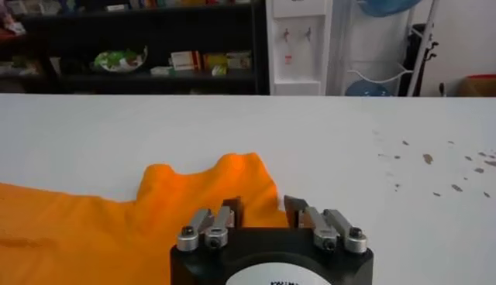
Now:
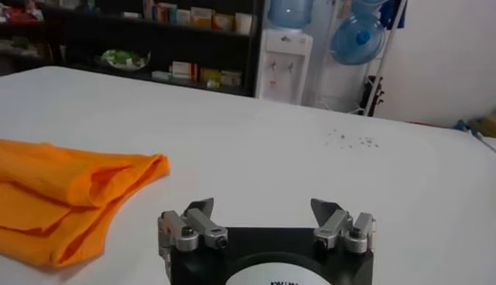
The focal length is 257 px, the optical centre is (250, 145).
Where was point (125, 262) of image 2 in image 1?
out of view
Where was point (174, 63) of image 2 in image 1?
[173, 54]
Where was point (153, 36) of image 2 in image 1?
[146, 28]
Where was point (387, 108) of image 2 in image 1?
[441, 65]
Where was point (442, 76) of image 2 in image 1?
out of view
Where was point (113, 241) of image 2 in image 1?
out of view
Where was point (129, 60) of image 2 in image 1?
[122, 60]
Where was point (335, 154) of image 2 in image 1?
[428, 221]
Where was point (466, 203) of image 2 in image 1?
out of view
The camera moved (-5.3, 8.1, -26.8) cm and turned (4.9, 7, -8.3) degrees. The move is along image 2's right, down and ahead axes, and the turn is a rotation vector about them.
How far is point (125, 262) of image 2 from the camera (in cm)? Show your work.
Match in image 1: out of view, so can't triangulate
Depth by eye ≈ 25.5 cm
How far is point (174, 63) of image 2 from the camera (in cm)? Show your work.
Match in image 1: (173, 54)
Lens distortion: small
With the camera's turn undone = (173, 54) rotated by (-4.9, -7, 8.3) degrees = (153, 62)
Shift in x = 153 - 174 = -21 px
Pixels from centre = 153 - 250 = -97 px
Depth = (focal length · move right - pixels from centre · move ahead) / shift = (257 · (-5.3) - (-97) · (-26.8)) / (-21) = (-1362.1 - 2599.6) / (-21) = -3961.7 / (-21) = 188.7 cm
